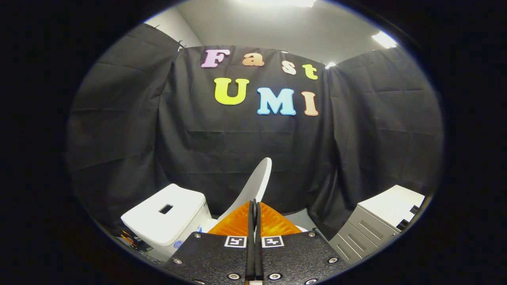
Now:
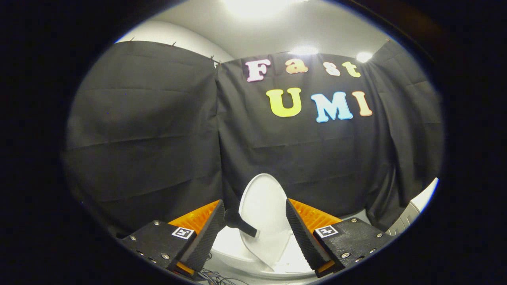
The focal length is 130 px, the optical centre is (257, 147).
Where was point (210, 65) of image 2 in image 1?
[173, 48]
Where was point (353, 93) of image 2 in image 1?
[303, 92]
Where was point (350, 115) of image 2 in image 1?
[293, 112]
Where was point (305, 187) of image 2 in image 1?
[237, 179]
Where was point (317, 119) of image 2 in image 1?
[258, 111]
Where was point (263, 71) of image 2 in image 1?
[220, 59]
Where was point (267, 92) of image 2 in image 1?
[216, 79]
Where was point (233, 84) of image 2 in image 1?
[186, 68]
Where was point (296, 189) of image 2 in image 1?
[230, 179]
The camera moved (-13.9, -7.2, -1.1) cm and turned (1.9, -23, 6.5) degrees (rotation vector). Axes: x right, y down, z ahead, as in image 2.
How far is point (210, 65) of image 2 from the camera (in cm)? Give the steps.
In image 1: (173, 48)
Lens distortion: too large to triangulate
Estimated depth ≈ 117.8 cm
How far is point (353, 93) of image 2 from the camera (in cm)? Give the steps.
In image 1: (303, 92)
Lens distortion: too large to triangulate
Estimated depth ≈ 96.1 cm
